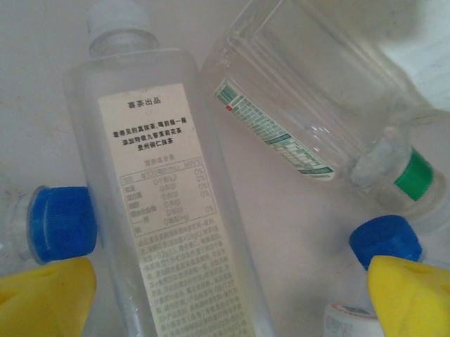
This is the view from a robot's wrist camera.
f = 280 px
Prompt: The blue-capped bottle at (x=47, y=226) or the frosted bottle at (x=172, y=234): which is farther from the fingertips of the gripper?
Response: blue-capped bottle

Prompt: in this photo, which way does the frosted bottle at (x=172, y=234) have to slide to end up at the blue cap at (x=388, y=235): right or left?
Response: right

